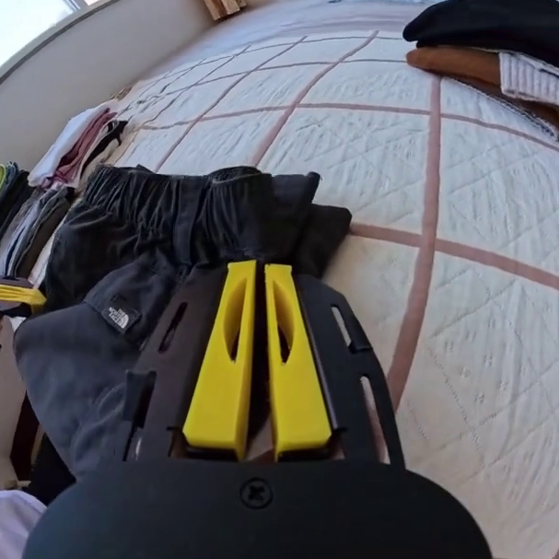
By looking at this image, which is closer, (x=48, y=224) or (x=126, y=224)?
(x=126, y=224)

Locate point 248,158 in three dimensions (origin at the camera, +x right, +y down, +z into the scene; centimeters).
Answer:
(-3.5, -14.1, 28.2)

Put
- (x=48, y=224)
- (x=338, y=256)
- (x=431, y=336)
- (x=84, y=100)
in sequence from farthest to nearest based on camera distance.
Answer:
(x=84, y=100), (x=48, y=224), (x=338, y=256), (x=431, y=336)

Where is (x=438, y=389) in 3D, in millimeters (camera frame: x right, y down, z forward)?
(95, 62, 126)

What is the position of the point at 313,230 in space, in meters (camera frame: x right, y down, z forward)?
(0.024, -0.035, 0.180)

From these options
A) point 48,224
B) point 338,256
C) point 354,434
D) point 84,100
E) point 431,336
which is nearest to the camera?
point 354,434

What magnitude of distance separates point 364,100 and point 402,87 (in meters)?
0.073

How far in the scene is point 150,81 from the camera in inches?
30.93

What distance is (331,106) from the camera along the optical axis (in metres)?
0.294

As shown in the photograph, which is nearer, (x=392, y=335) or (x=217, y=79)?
(x=392, y=335)

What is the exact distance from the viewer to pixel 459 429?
11.1 cm

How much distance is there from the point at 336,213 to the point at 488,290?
12.2 centimetres

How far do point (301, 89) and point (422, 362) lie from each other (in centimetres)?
40.0

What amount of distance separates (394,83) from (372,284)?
1.072 feet

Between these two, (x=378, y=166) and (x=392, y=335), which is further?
(x=378, y=166)

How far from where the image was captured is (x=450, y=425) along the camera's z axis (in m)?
0.114

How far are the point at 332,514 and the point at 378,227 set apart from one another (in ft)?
0.613

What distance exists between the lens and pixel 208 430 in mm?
57

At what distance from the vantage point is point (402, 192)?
0.199 m

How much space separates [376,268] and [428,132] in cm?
18.4

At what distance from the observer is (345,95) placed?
299mm

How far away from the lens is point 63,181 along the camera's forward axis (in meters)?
0.417

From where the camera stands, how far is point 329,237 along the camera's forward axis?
0.183m
